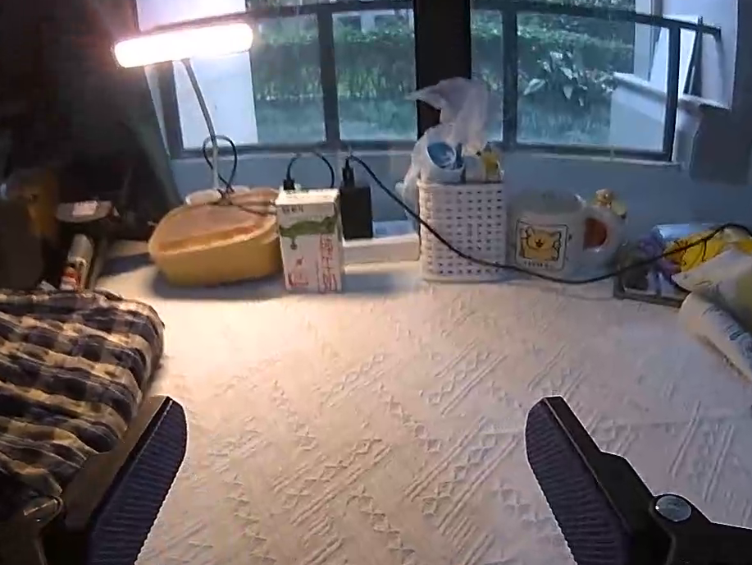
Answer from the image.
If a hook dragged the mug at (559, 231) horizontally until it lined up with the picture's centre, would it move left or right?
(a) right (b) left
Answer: b
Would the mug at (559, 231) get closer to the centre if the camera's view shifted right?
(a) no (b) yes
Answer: b
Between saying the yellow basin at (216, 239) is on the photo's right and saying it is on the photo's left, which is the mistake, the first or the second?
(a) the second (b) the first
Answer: b
